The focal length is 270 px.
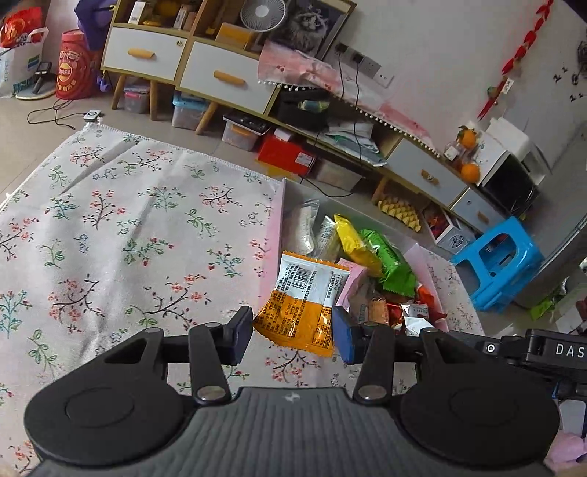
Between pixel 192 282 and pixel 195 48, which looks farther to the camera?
pixel 195 48

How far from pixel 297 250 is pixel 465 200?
1.29m

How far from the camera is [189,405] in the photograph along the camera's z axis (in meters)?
0.06

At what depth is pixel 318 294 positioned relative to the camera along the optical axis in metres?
0.15

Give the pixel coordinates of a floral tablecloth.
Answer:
(121, 235)

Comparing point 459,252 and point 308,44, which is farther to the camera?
point 459,252

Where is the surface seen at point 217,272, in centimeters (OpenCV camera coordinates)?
(-7.2, 2.2, 26.4)

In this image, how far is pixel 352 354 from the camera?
100 mm

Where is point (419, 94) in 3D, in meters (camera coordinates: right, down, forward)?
(0.636, -0.767, 1.086)

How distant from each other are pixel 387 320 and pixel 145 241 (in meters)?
0.26

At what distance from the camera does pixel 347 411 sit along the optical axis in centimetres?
5.4

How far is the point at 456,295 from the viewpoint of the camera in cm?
46.7

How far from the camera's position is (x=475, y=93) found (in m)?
1.02

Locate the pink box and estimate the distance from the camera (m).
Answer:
(275, 228), 0.292 m

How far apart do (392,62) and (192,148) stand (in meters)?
0.98

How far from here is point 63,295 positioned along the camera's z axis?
16.8 centimetres

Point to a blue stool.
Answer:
(503, 264)

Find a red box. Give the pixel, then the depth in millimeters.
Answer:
[286,156], 1082 millimeters

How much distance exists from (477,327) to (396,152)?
33.14 inches

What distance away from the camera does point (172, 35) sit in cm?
70.0

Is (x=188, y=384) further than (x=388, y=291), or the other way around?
(x=388, y=291)
